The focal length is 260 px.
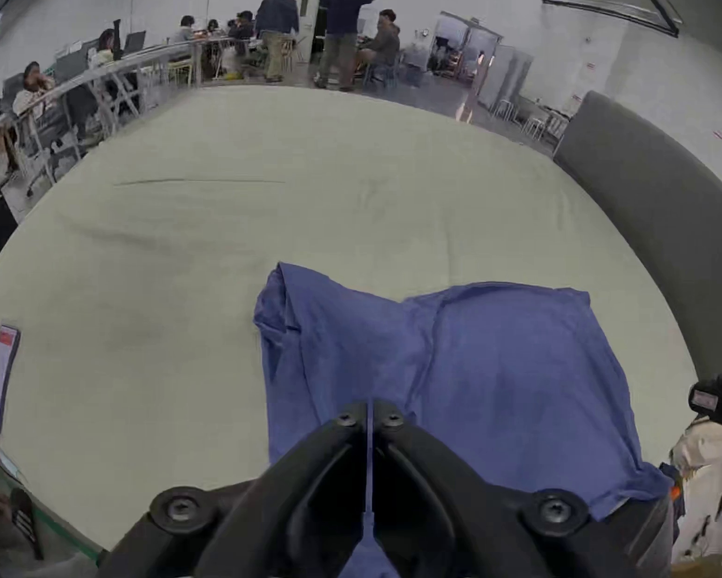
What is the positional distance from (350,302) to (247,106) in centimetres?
84.1

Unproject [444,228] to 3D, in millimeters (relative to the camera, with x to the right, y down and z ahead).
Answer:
(144, -104, 436)

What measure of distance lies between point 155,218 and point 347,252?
31.3 centimetres

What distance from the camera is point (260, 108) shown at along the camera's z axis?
2.310 feet

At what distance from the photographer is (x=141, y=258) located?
0.922 feet

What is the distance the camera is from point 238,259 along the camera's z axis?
1.029ft

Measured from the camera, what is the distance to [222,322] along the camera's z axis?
258mm

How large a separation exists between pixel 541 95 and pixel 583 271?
8.280m

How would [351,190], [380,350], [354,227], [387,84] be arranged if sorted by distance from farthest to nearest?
[387,84] → [351,190] → [354,227] → [380,350]

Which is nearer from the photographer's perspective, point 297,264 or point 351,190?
point 297,264

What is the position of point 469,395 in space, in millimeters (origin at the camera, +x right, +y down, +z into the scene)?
(116, 114, 254)

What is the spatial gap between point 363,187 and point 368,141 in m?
0.252

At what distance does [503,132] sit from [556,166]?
3.882 m

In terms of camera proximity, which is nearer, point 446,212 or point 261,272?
point 261,272

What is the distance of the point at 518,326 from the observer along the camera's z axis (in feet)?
1.058

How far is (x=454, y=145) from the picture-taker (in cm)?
76.7

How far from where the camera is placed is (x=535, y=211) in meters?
0.586

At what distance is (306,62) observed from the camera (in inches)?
179.05

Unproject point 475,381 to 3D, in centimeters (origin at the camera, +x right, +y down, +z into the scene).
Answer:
(12.5, 10.3, 26.5)

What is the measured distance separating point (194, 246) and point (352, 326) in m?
0.239

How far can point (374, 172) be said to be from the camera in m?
0.517

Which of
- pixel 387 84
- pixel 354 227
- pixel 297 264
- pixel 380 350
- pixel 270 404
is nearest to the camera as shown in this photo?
pixel 270 404
